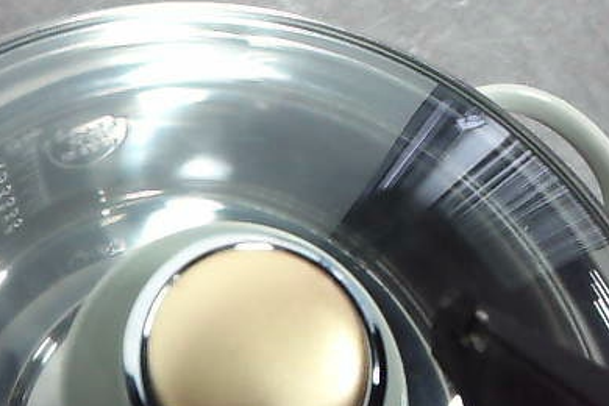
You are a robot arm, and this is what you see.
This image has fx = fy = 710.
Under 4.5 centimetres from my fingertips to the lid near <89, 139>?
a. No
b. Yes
a. No
